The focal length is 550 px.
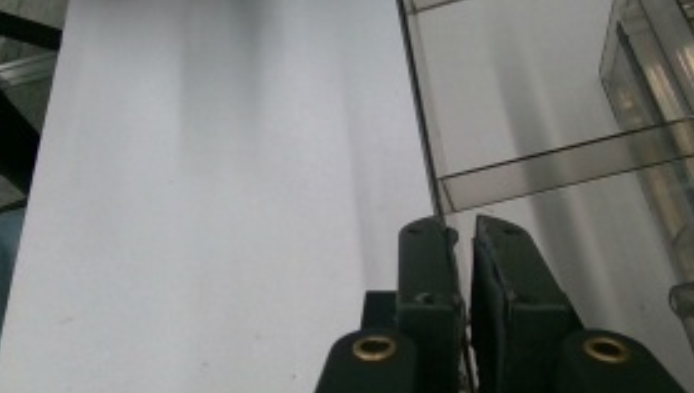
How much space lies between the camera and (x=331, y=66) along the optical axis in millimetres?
273

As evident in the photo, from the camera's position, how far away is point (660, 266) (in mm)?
181

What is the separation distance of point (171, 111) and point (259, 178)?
0.070 meters

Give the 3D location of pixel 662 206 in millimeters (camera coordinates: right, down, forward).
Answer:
(117, 4, 190)

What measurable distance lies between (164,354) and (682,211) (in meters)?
0.206

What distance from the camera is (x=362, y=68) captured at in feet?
0.875

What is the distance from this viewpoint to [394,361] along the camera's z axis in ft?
0.211

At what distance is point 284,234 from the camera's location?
234mm

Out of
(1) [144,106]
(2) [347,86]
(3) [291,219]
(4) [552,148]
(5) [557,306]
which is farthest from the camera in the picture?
(1) [144,106]

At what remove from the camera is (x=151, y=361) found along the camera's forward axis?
0.223 m

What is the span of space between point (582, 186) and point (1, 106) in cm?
50.3

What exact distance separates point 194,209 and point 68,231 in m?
0.064

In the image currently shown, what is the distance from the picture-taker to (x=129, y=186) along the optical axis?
0.890 feet

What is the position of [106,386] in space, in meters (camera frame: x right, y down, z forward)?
(-0.095, 0.076, 0.224)

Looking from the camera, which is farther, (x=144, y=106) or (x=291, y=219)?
(x=144, y=106)

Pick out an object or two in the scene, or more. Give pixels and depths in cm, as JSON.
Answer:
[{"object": "pulled-out drawer", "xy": [549, 108], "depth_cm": 22.5}]

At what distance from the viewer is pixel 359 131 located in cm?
24.9

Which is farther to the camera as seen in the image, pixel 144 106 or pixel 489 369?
pixel 144 106
